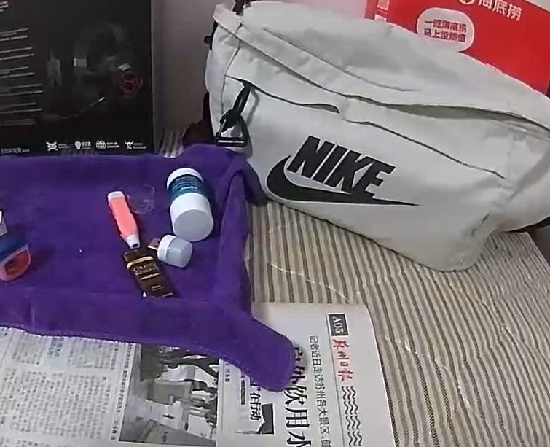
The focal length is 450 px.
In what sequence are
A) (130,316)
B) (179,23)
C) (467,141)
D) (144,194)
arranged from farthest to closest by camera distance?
(179,23) > (144,194) > (467,141) > (130,316)

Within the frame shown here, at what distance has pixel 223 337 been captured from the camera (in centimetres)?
28.9

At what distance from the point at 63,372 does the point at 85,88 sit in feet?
1.100

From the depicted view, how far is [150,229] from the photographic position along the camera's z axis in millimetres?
402

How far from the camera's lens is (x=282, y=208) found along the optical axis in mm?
464

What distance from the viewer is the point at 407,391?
0.297 metres

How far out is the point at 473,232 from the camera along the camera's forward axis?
39.0cm

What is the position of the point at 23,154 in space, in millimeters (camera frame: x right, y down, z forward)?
(-309, -103, 502)

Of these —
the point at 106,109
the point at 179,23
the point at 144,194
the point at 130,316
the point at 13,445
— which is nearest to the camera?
the point at 13,445

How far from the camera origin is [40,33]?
0.419 m

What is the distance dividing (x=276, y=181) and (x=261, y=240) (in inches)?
2.45

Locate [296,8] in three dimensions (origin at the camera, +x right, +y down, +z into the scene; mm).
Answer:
(29, -220, 419)

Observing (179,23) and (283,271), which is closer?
(283,271)

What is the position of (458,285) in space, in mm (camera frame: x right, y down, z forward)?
(180, 51, 410)

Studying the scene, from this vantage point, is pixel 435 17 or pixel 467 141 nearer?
pixel 467 141

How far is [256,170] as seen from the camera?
446 mm

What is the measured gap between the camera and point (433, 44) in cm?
40.6

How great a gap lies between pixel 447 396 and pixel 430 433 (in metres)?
0.038

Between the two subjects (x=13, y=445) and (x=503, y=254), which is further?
(x=503, y=254)

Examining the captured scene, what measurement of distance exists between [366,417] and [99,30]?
17.63 inches

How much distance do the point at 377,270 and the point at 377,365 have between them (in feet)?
0.395

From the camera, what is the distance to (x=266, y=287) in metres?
0.365

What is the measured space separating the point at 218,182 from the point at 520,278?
13.32 inches
